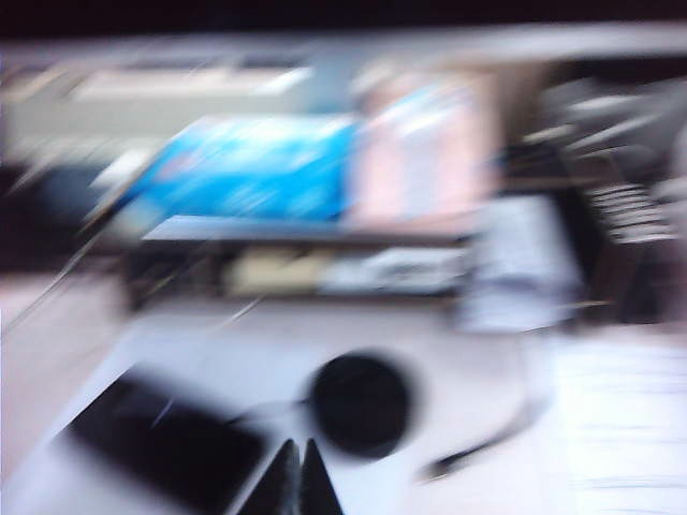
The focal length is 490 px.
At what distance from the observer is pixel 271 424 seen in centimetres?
41.0

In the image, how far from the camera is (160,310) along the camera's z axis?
53.9 centimetres

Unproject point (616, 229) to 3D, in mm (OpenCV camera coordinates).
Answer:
(251, -25, 461)

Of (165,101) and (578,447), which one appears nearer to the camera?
(578,447)

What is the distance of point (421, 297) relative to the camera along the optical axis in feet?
1.57

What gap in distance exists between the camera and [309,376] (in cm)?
45.6

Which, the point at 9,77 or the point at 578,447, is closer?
the point at 578,447

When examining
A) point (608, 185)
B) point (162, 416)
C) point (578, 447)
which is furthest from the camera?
point (608, 185)

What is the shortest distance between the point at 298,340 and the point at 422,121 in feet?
0.79

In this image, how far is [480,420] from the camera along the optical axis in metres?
0.41

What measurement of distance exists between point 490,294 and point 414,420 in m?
0.13

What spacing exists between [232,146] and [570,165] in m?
0.35

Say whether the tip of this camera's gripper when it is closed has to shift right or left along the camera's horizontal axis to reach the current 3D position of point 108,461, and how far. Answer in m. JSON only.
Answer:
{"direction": "left", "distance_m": 0.185}

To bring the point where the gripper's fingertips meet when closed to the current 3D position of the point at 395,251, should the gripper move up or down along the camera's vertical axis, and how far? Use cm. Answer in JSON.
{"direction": "up", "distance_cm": 4.1}

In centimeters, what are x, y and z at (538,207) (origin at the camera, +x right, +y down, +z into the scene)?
(18.6, -4.8, 48.2)

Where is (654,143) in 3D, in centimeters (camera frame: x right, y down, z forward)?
(37.5, -13.9, 60.4)

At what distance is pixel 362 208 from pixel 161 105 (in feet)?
1.14

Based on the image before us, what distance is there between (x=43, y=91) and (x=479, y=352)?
595mm

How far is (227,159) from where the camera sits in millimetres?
452

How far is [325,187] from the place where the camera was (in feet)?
1.40

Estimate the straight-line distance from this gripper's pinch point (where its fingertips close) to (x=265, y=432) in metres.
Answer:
0.33

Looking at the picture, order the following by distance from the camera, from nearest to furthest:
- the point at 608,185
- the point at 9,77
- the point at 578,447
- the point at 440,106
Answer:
the point at 578,447, the point at 440,106, the point at 608,185, the point at 9,77

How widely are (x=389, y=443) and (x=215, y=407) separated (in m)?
0.15

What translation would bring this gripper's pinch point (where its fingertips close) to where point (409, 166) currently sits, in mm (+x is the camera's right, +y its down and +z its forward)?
(58, -111, 306)

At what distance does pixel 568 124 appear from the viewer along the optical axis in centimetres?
58.0

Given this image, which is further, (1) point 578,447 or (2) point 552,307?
(2) point 552,307

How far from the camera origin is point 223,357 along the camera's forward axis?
1.574ft
